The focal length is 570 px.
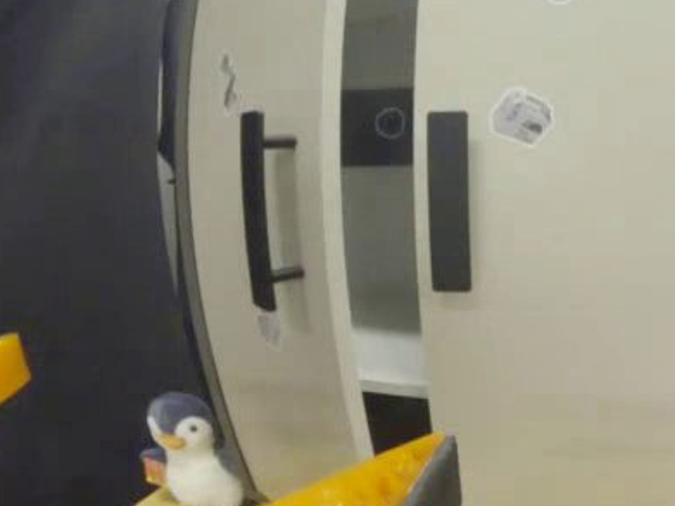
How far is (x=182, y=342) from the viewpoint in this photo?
131.8 cm

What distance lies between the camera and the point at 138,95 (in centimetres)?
115.1

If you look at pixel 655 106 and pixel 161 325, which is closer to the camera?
pixel 655 106

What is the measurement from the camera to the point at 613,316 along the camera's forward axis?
39.1 centimetres

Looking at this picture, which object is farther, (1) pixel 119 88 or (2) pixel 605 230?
(1) pixel 119 88

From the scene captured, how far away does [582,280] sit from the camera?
1.293ft

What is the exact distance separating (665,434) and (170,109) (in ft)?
3.857

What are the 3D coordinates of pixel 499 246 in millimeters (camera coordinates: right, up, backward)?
(125, 6, -412)

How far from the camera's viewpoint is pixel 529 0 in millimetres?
363

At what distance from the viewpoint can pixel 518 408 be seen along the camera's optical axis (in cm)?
44.2

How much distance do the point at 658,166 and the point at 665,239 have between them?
0.065 meters

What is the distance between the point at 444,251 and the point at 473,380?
0.134 meters

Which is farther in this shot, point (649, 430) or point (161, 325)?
point (161, 325)

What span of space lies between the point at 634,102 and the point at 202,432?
2.395ft

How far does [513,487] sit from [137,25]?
1.207 meters

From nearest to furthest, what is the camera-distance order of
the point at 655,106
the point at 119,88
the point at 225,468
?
1. the point at 655,106
2. the point at 225,468
3. the point at 119,88

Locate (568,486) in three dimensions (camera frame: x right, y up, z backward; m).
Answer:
(0.195, -0.254, -0.446)

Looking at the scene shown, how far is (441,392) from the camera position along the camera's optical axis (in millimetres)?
465

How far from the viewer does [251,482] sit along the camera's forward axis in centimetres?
64.3

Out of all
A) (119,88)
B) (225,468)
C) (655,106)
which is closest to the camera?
(655,106)

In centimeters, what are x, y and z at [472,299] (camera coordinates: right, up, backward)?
(10.6, -4.3, -43.1)

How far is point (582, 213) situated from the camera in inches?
15.06

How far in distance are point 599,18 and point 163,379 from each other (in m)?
1.258
